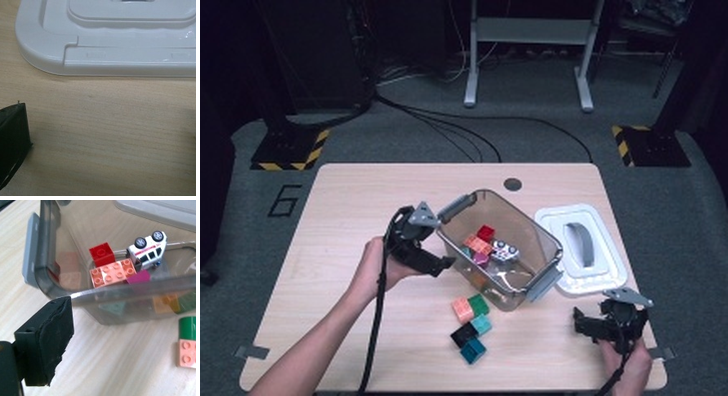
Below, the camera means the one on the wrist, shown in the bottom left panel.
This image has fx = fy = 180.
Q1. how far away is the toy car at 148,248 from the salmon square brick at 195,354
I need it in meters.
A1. 0.153m

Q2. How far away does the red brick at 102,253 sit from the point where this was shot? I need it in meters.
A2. 0.279m

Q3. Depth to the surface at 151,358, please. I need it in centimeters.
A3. 22.2cm

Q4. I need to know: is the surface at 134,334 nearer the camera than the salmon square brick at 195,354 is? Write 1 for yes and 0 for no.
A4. 0

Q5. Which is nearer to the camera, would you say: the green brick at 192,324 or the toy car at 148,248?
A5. the green brick

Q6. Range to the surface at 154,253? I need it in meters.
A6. 0.245m

